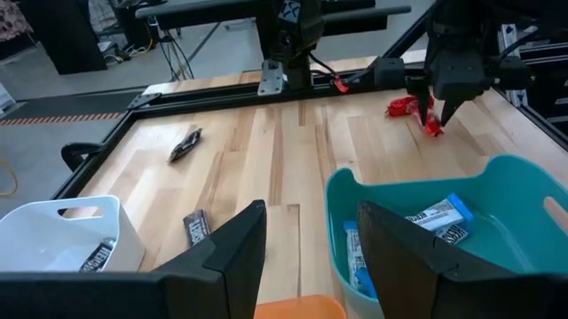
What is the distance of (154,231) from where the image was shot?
37.8cm

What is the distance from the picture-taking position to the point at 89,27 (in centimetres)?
341.4

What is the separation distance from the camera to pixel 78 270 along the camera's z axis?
13.00 inches

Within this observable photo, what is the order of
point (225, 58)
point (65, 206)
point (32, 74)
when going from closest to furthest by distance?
point (65, 206)
point (225, 58)
point (32, 74)

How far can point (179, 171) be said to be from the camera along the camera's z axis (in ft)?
1.53

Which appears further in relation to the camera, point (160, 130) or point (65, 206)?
point (160, 130)

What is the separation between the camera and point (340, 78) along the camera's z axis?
1.963 feet

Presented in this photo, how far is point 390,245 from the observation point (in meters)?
0.08

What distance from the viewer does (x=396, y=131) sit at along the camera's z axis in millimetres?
468

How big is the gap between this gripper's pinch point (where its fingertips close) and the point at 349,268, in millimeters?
205

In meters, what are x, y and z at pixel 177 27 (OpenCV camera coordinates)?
(-0.337, -0.417, 0.886)

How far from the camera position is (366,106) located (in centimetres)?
53.7

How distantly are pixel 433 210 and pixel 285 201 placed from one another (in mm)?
178

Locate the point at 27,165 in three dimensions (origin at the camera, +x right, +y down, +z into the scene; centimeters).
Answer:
(-200.0, 2.4, 219.2)

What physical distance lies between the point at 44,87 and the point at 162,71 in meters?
1.53

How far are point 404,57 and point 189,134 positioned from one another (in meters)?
0.51

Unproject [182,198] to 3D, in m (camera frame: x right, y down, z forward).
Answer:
(-0.153, 0.053, 0.420)

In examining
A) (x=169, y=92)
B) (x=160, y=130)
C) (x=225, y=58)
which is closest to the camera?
(x=160, y=130)

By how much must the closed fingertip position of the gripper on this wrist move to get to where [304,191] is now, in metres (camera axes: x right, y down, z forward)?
(0.015, 0.022, 0.286)

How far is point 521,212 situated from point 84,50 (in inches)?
178.19

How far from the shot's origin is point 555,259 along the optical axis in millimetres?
248

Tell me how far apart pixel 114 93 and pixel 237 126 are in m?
3.15

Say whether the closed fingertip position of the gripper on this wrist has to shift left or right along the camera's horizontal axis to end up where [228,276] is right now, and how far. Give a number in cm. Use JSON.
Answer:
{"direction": "left", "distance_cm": 2.3}

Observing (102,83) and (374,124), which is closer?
(374,124)

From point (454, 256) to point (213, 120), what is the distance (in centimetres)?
55.7

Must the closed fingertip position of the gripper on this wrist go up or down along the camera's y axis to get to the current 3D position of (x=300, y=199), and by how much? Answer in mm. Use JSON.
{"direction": "down", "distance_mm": 31}
